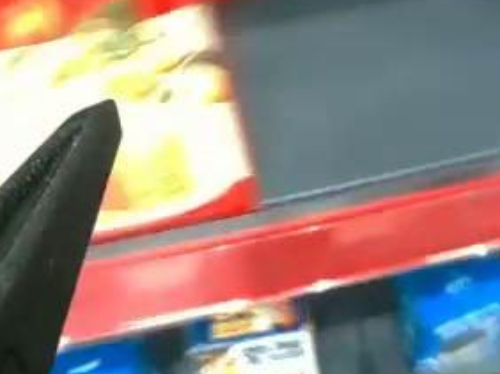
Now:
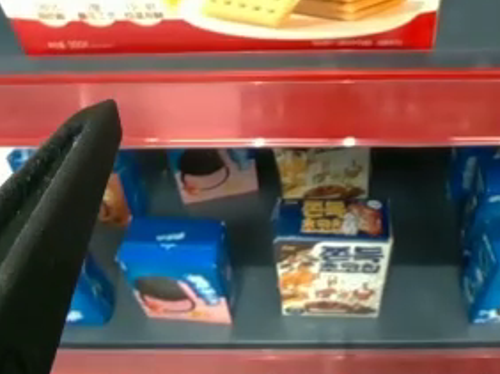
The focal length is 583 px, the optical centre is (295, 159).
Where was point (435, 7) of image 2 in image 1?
[248, 173]
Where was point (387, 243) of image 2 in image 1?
[304, 330]
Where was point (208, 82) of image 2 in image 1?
hidden
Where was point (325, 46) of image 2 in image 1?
[143, 231]
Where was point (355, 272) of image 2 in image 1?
[281, 358]
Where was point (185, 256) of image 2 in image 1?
out of view
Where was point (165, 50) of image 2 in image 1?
out of view
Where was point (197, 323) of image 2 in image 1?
out of view
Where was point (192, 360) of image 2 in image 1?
out of view
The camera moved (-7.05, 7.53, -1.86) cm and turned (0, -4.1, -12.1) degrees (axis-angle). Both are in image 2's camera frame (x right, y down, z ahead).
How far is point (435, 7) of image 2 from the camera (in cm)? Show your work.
Match in image 1: (248, 173)
Lens distortion: small
With the camera's turn undone = (248, 173) rotated by (0, 4.1, 12.1) degrees = (288, 167)
Shift in y = 167 - 7 = 160 px
Pixels from centre = 167 - 159 = 8 px
Depth = (focal length · move down - pixels from centre · move ahead) / shift = (583 · 7.53 - 8 · (-1.86)) / 160 = (4389.99 - (-14.88)) / 160 = 4404.87 / 160 = 27.5 cm
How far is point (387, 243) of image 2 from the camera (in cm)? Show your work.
Match in image 1: (304, 330)
Lens distortion: small
With the camera's turn undone = (304, 330) rotated by (0, 4.1, 12.1) degrees = (309, 333)
Shift in y = 333 - 243 = 90 px
Pixels from centre = 333 - 159 = 174 px
Depth = (focal length · move down - pixels from centre · move ahead) / shift = (583 · 7.53 - 174 · (-1.86)) / 90 = (4389.99 - (-323.64)) / 90 = 4713.63 / 90 = 52.4 cm
